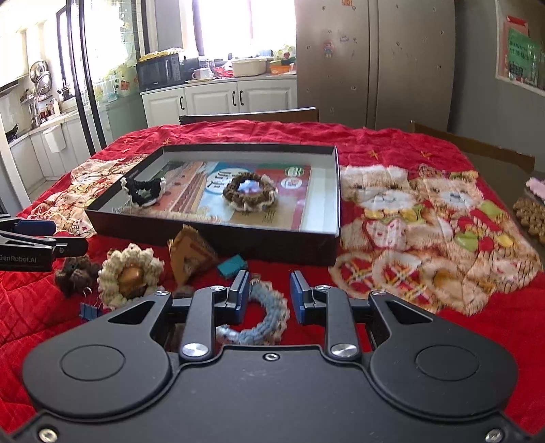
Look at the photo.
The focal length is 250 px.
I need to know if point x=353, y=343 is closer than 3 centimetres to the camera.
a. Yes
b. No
b
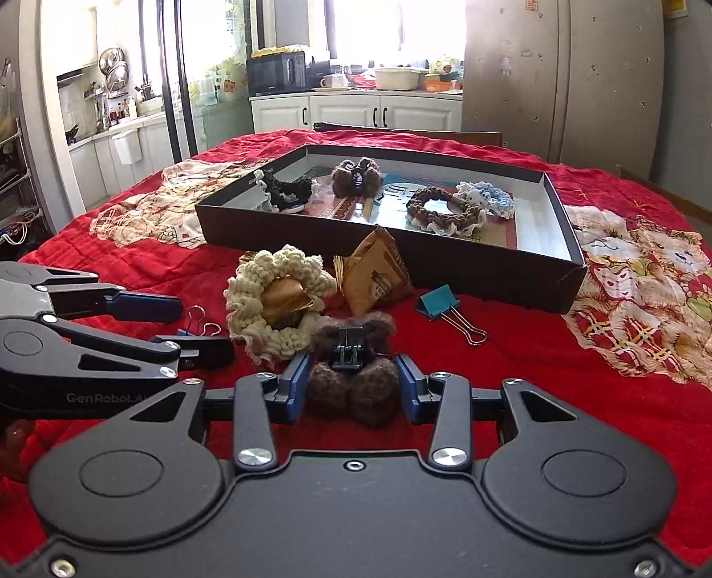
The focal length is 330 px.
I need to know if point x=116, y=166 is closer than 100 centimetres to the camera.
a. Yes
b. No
b
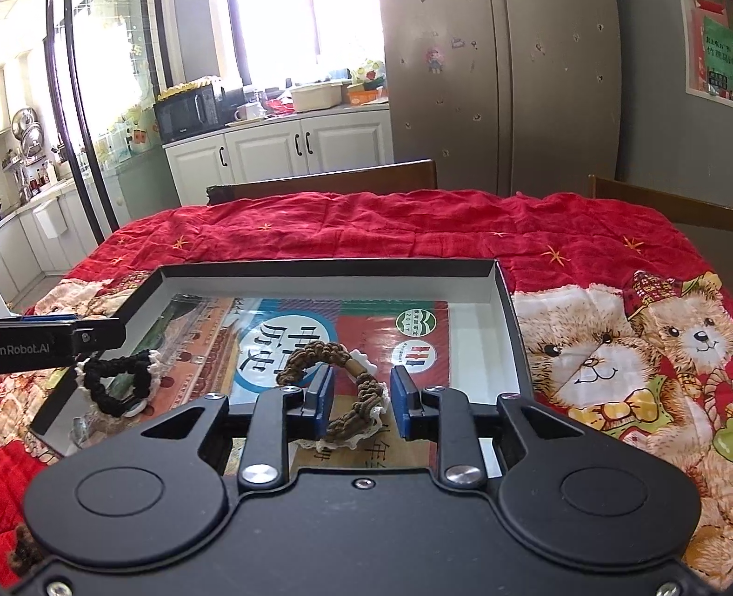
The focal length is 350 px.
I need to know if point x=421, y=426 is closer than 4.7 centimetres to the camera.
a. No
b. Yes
a
